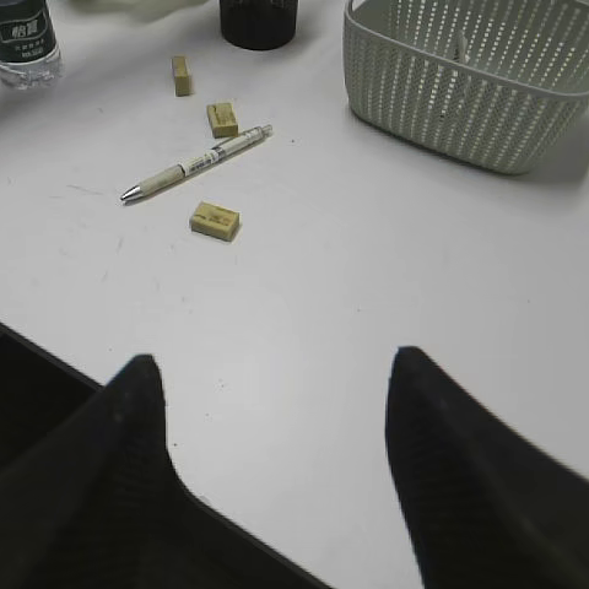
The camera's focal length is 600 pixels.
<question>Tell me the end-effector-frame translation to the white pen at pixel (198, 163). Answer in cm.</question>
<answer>Left by 5.8 centimeters, then down by 4.8 centimeters, then forward by 37.9 centimeters</answer>
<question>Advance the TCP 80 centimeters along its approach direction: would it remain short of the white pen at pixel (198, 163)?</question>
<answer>No</answer>
